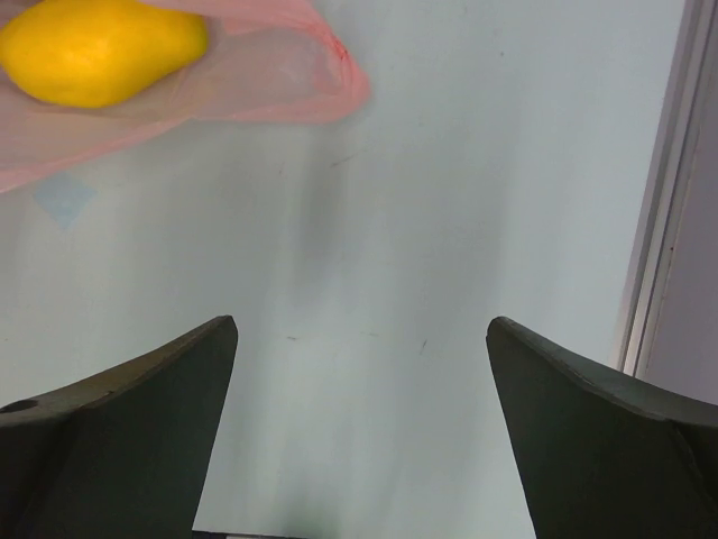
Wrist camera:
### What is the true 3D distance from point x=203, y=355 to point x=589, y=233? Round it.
about 0.33 meters

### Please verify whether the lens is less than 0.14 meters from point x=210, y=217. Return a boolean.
false

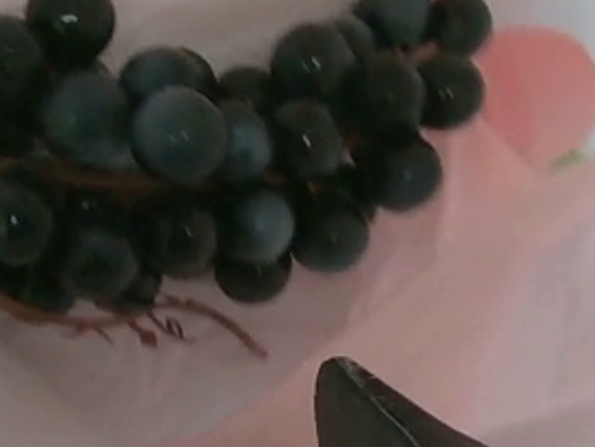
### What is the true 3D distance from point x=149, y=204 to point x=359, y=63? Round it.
about 0.06 meters

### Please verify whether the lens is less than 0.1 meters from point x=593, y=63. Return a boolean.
false

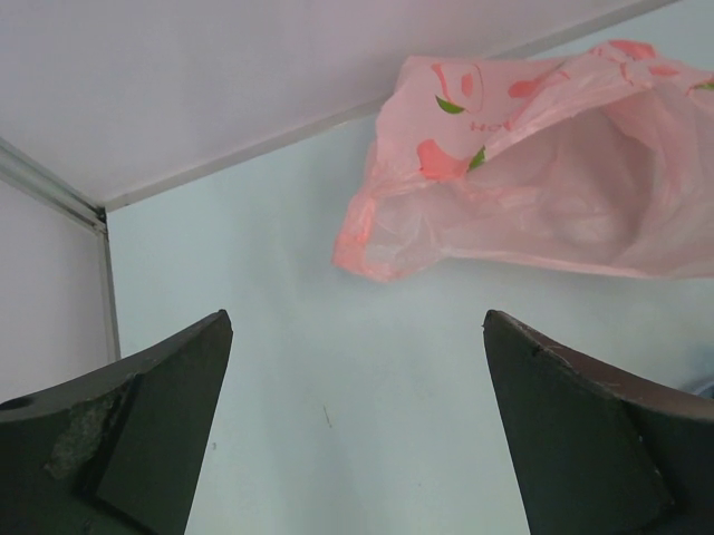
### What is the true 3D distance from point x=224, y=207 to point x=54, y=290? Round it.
about 0.24 meters

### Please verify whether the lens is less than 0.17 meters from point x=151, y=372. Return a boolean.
true

